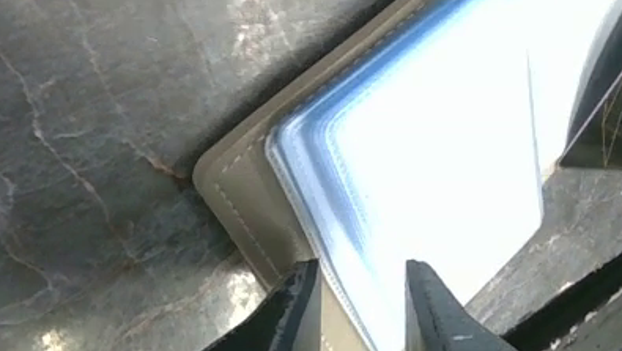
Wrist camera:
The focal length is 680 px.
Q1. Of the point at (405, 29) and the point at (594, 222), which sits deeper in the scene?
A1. The point at (594, 222), by depth.

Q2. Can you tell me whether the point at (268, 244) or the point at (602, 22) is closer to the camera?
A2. It looks like the point at (268, 244) is nearer.

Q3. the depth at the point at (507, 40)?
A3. Close to 0.155m.

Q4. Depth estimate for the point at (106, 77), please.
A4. It's 0.107m away.

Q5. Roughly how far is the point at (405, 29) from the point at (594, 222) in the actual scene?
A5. Straight line: 0.177m.

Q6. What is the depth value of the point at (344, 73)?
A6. That's 0.135m.

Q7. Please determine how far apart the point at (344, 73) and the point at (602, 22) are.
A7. Just about 0.084m.

